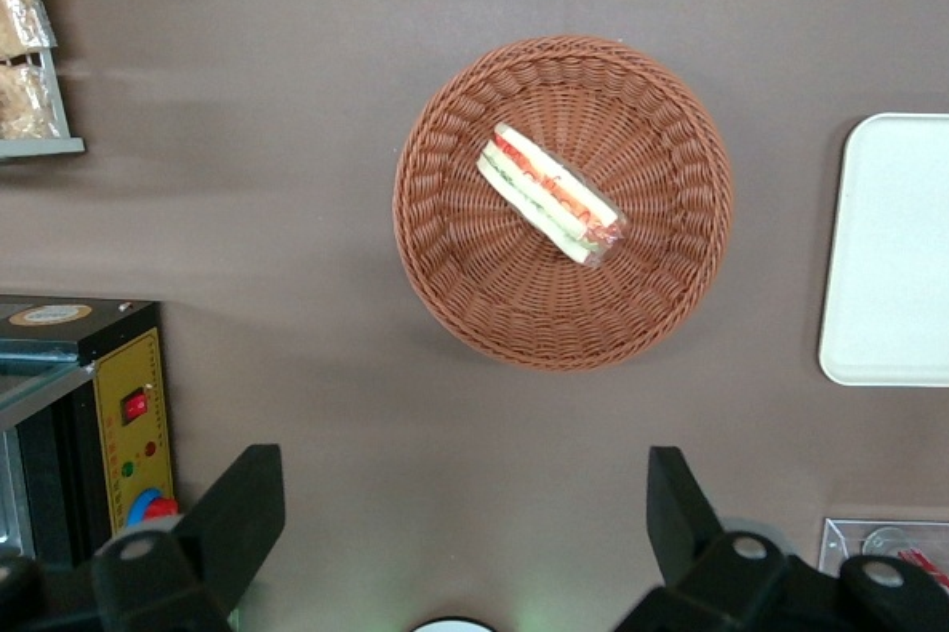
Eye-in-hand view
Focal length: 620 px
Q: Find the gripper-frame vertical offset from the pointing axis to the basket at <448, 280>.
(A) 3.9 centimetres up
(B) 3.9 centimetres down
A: B
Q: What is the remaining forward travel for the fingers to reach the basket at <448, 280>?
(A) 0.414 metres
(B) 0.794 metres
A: A
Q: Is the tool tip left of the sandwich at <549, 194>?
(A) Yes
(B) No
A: A
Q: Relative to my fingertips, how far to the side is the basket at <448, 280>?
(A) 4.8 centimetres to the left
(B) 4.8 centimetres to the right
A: A
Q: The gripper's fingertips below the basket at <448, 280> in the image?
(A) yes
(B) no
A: A
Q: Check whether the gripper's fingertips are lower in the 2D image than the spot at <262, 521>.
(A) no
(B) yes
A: A
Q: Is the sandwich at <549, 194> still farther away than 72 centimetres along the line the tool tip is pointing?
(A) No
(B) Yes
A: A
